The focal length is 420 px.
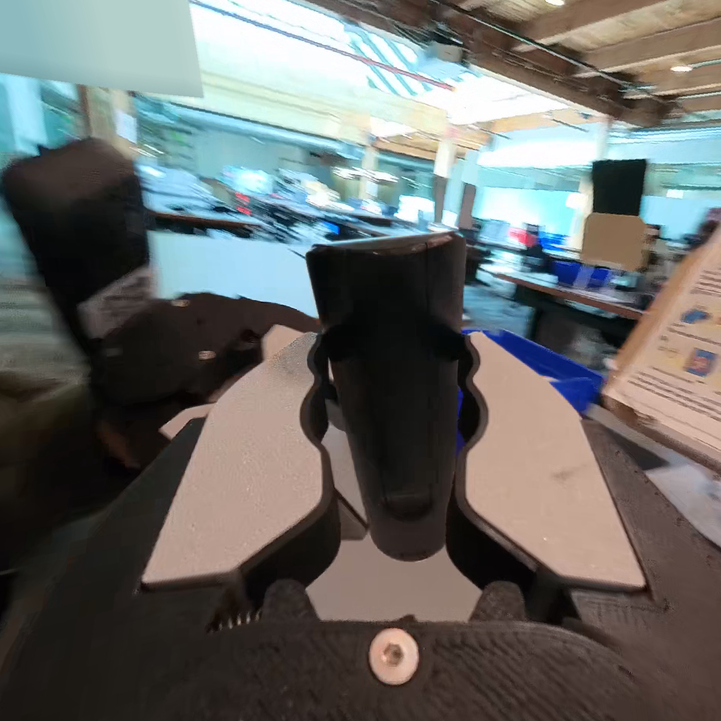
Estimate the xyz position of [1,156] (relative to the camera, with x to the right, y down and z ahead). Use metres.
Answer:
(-3.881, -2.212, 4.939)

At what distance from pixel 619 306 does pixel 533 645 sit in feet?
6.56

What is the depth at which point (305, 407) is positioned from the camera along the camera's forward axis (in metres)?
0.10

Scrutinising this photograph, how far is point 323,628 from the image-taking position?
53 millimetres

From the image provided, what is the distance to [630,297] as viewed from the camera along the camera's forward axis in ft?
6.47

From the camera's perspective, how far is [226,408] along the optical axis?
3.84 inches

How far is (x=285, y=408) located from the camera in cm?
9.7

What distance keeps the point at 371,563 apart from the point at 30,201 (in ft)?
1.02

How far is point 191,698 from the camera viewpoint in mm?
48

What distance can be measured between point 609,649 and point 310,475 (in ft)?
0.17

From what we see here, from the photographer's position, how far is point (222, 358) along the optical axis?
0.20 meters

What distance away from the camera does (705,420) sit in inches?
14.64

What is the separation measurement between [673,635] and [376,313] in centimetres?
8.7

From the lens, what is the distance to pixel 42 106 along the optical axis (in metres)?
5.03

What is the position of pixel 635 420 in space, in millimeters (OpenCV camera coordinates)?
(293, 65, 423)

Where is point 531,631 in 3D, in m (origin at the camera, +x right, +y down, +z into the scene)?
(0.021, 0.034, 0.050)
